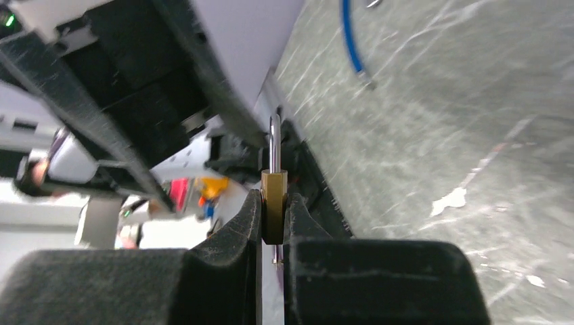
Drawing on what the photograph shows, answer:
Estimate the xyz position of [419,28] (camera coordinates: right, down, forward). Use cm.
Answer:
(14.1, -14.7, 32.3)

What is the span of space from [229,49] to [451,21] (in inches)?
18.87

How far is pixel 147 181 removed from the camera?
154 millimetres

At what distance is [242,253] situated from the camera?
0.07 m

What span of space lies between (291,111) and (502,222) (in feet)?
1.37

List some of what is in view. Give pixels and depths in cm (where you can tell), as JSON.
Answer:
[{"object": "shackle", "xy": [274, 142]}, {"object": "key", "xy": [274, 206], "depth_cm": 12.5}]

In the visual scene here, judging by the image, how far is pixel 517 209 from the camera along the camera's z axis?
21.6cm

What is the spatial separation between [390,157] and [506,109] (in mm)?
123

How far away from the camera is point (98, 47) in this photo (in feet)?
0.58

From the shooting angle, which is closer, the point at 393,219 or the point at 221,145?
the point at 393,219

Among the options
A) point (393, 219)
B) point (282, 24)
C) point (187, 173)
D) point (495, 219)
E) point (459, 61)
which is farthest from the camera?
point (282, 24)

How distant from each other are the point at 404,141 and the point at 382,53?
0.13m

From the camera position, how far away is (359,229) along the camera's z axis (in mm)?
363

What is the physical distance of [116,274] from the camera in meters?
0.03

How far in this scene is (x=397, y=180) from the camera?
12.59 inches

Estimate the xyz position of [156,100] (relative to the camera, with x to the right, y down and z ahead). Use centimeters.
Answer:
(-9.3, -4.1, 20.0)

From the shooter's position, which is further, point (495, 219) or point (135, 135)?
point (495, 219)

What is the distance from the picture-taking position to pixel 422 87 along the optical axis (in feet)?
1.01
